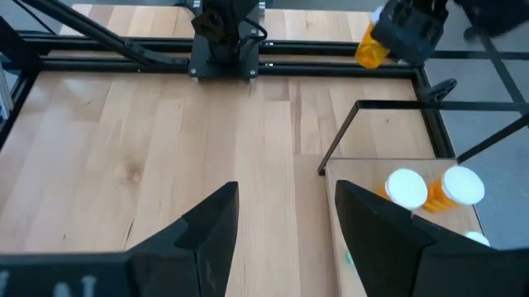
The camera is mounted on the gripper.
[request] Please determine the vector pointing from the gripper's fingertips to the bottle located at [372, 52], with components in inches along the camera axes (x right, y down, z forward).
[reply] 5.3, -5.5, 9.3
